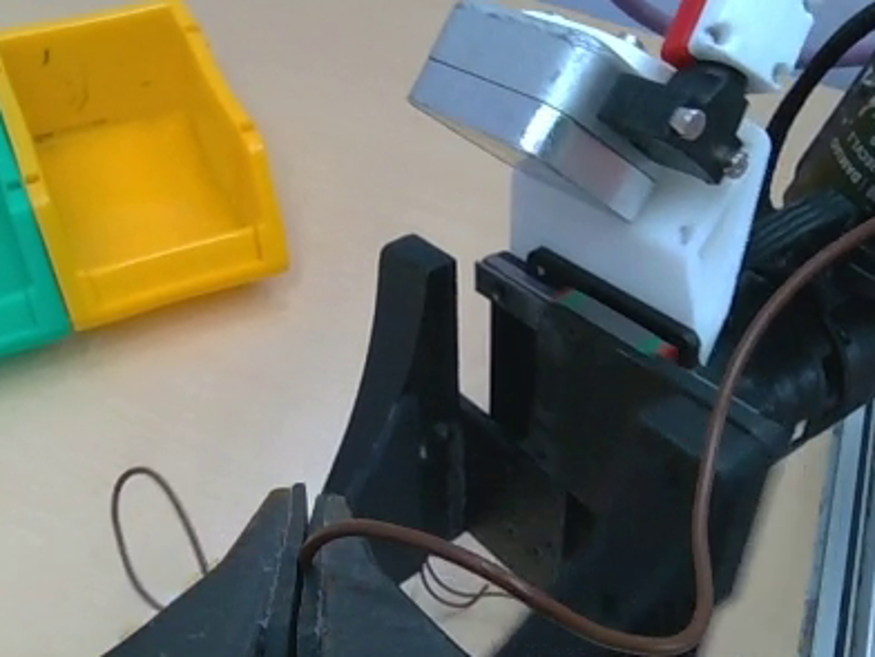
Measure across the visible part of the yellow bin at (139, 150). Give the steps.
True size ~ 11.8 cm
Opposite edges: (28, 187), (246, 115)
Apparent size = sqrt((246 - 28)**2 + (187 - 115)**2) = 230 px
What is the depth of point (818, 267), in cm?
19.6
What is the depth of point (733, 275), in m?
0.19
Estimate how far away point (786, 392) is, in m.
0.21
